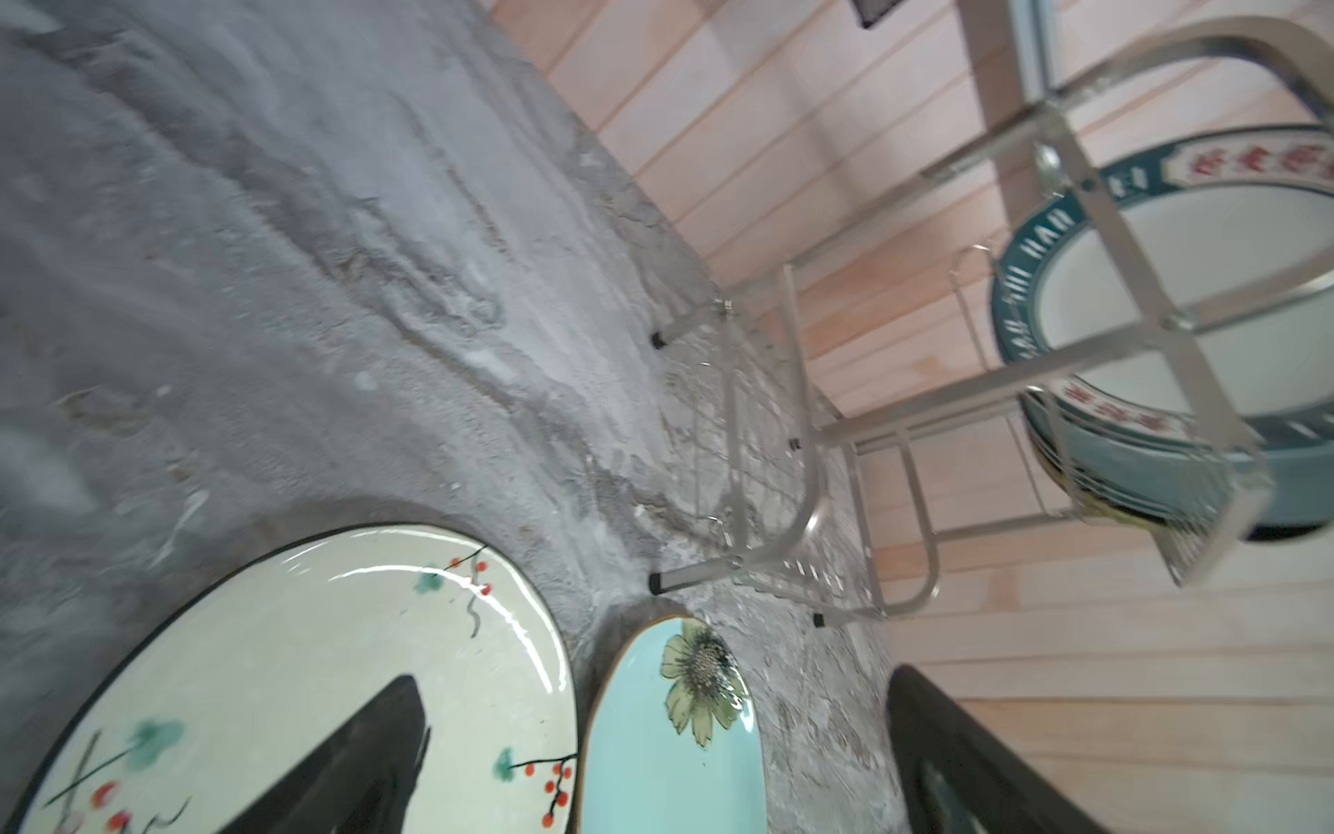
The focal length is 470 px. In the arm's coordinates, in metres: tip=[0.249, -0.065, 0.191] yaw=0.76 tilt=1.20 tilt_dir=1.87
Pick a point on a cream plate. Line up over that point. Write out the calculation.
Cream plate: at (372, 658)
Where the gripper would land: (345, 704)
Gap right in the image ≈ 0.005 m
Gap up in the image ≈ 0.017 m
Image right, in the arm's axes = (cos(yaw), sin(yaw)) = (cos(0.76), sin(0.76)) = (0.725, 0.689)
Image up, in the arm's axes = (-sin(yaw), cos(yaw)) = (-0.689, 0.725)
Move = gap right × image right + gap up × image up = 0.005 × (0.725, 0.689) + 0.017 × (-0.689, 0.725) = (-0.008, 0.016) m
Goal = tip + move = (0.249, -0.065) + (-0.008, 0.016) = (0.241, -0.049) m
Distance to move = √((-0.008)² + 0.016²) = 0.018 m
Lined up already (within 0.02 m)? 0.018 < 0.02, so yes
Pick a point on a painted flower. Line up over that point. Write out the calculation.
Painted flower: at (706, 693)
Where the gripper would land: (345, 704)
Gap right in the image ≈ 0.251 m
Gap up in the image ≈ 0.008 m
Image right, in the arm's axes = (cos(yaw), sin(yaw)) = (cos(0.76), sin(0.76)) = (0.725, 0.689)
Image up, in the arm's axes = (-sin(yaw), cos(yaw)) = (-0.689, 0.725)
Move = gap right × image right + gap up × image up = 0.251 × (0.725, 0.689) + 0.008 × (-0.689, 0.725) = (0.176, 0.179) m
Goal = tip + move = (0.249, -0.065) + (0.176, 0.179) = (0.425, 0.114) m
Distance to move = √(0.176² + 0.179²) = 0.251 m
Lined up already (within 0.02 m)? 0.251 ≥ 0.02, so no
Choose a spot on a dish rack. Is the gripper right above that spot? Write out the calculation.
Dish rack: at (1202, 528)
Where the gripper would land: (345, 704)
Gap right in the image ≈ 0.392 m
Gap up in the image ≈ 0.096 m
Image right, in the arm's axes = (cos(yaw), sin(yaw)) = (cos(0.76), sin(0.76)) = (0.725, 0.689)
Image up, in the arm's axes = (-sin(yaw), cos(yaw)) = (-0.689, 0.725)
Move = gap right × image right + gap up × image up = 0.392 × (0.725, 0.689) + 0.096 × (-0.689, 0.725) = (0.218, 0.340) m
Goal = tip + move = (0.249, -0.065) + (0.218, 0.340) = (0.467, 0.275) m
Distance to move = √(0.218² + 0.340²) = 0.404 m
Lined up (within 0.02 m)? 0.404 ≥ 0.02, so no
